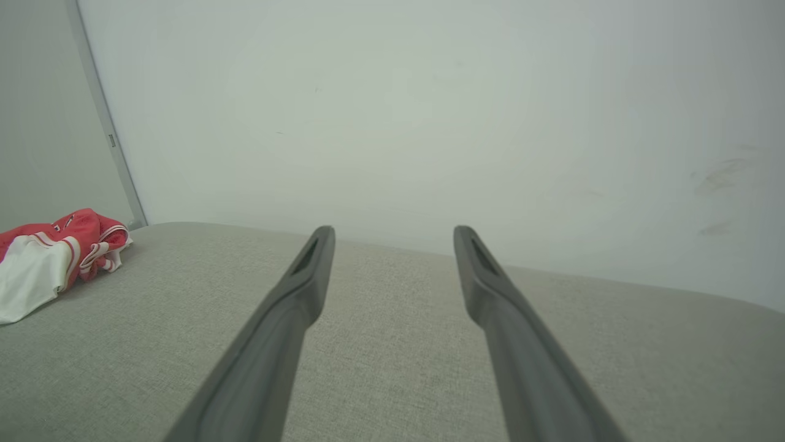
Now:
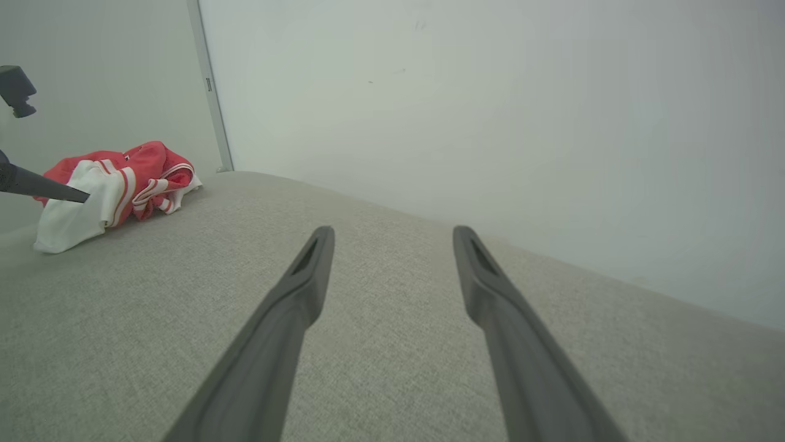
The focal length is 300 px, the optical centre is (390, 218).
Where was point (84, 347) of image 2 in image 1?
[88, 378]
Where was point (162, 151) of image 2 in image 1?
[95, 217]
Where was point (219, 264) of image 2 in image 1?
[178, 301]
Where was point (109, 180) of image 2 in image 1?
[55, 251]
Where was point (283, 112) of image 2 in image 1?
[197, 162]
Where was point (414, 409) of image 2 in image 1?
[337, 352]
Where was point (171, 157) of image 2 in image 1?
[103, 221]
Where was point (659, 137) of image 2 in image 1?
[488, 159]
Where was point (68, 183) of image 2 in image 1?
[6, 259]
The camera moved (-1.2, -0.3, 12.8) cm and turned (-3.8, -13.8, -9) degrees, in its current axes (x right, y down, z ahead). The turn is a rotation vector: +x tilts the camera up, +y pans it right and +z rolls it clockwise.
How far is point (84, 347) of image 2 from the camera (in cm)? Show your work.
Same point in image 1: (88, 378)
Lens distortion: too large to triangulate
Depth ≈ 19.5 cm
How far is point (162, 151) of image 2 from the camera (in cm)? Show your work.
Same point in image 1: (95, 217)
Lens distortion: too large to triangulate
Depth ≈ 39.8 cm
